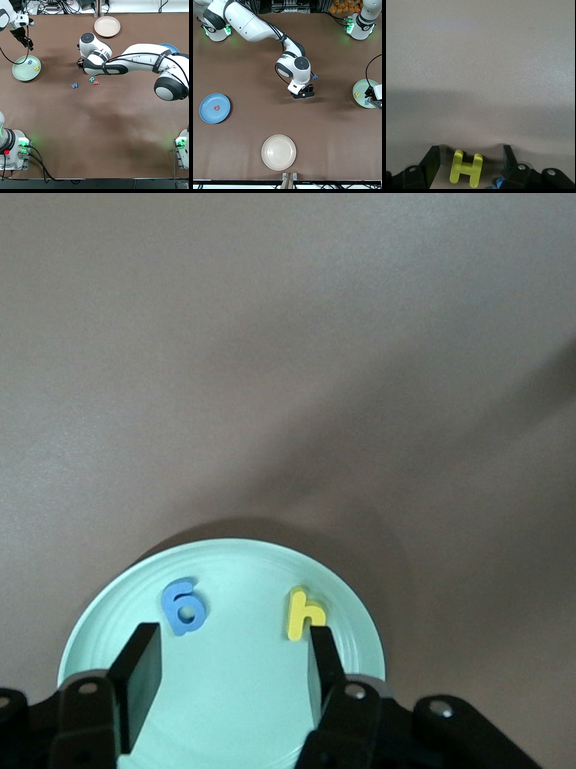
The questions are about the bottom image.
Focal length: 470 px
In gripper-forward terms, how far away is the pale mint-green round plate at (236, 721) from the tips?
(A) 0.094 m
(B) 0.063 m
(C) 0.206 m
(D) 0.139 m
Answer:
D
